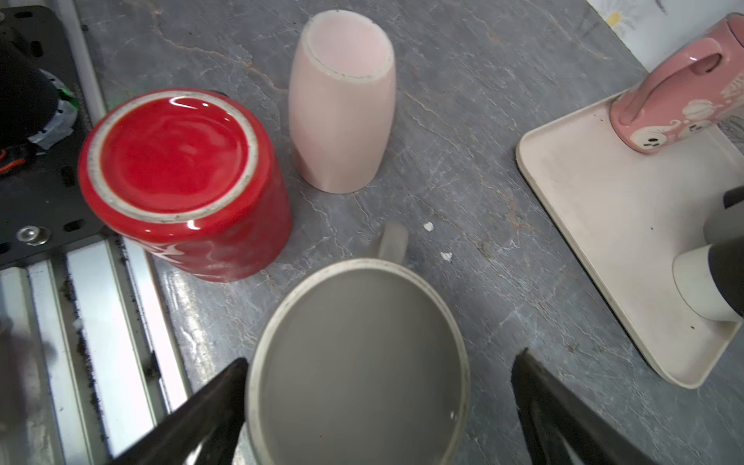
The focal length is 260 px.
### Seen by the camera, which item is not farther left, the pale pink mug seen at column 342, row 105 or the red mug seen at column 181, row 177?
the pale pink mug

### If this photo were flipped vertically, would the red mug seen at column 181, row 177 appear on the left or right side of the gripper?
left

